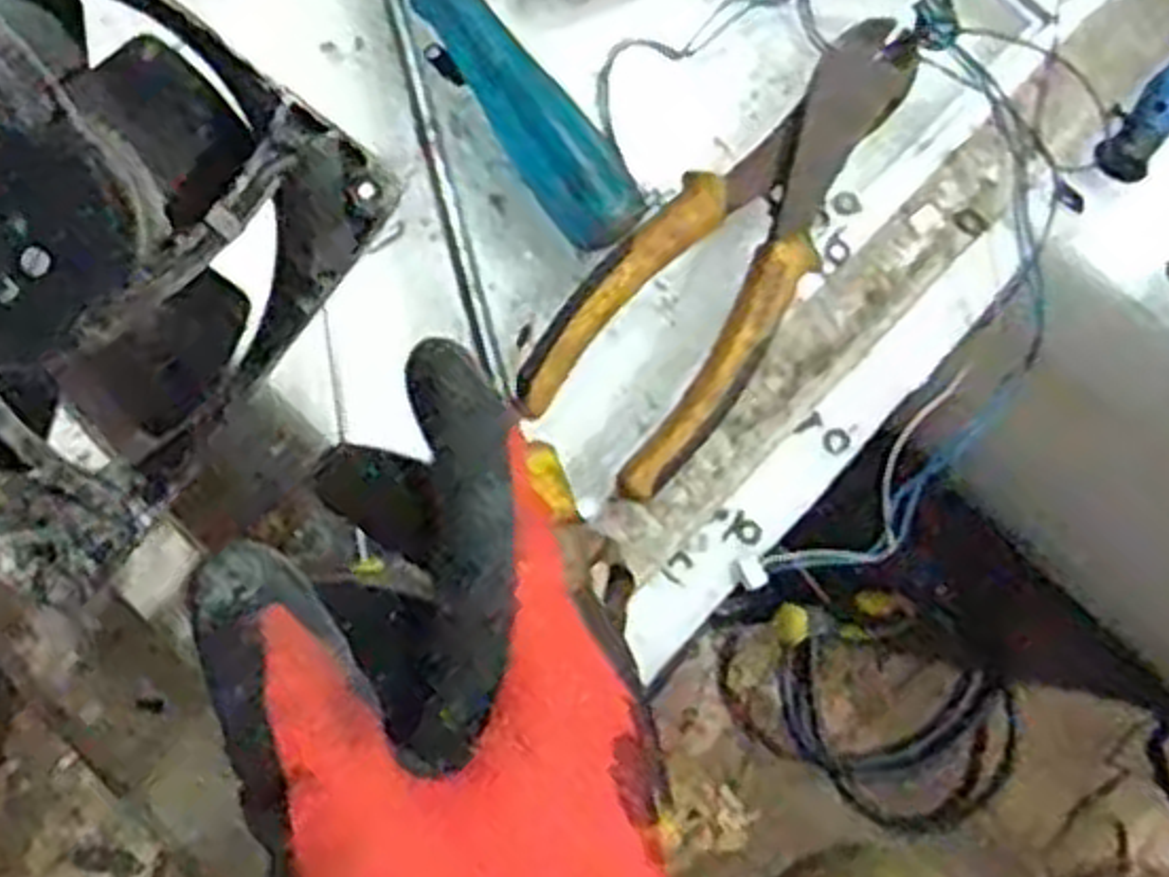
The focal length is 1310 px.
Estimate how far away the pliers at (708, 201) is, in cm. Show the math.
Edge pixels: (873, 18), (534, 421)
Actual size across the line of sight ≈ 16.5 cm
Size in pixels = sqrt((873 - 534)^2 + (421 - 18)^2) = 527 px
Depth = focal length * actual size / size in pixels = 1310 * 16.5 / 527 = 41.0 cm
